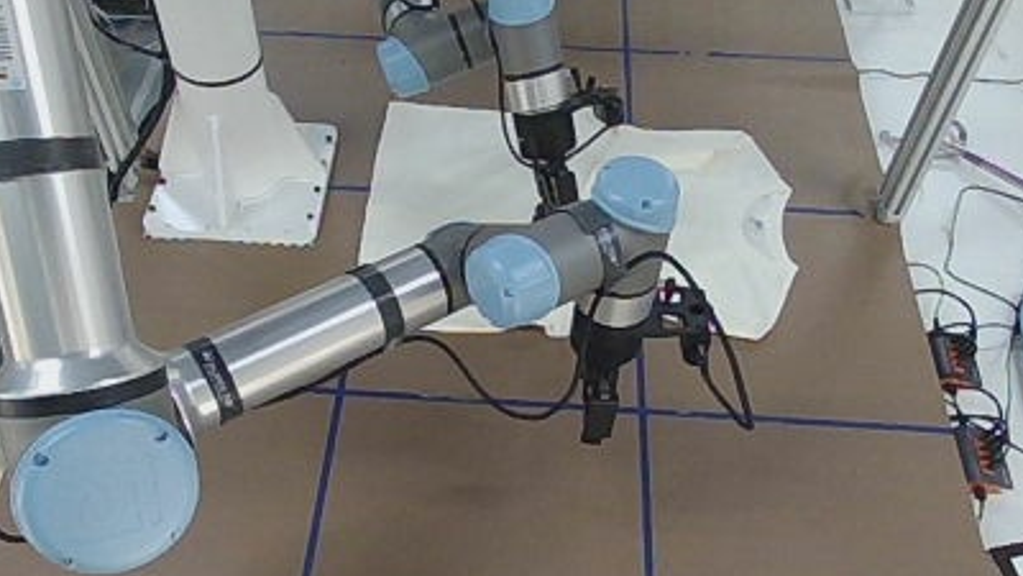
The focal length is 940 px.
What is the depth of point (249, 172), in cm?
139.7
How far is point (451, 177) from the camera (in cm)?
149.1
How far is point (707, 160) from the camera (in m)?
1.503
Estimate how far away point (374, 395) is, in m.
1.248
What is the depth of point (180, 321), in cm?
130.5
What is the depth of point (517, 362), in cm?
127.9
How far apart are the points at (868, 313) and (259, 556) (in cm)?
89.4
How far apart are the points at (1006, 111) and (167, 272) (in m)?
1.541
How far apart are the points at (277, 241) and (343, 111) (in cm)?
32.2
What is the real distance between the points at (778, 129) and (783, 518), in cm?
74.9
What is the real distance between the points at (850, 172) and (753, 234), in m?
0.232
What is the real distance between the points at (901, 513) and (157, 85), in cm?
115.8
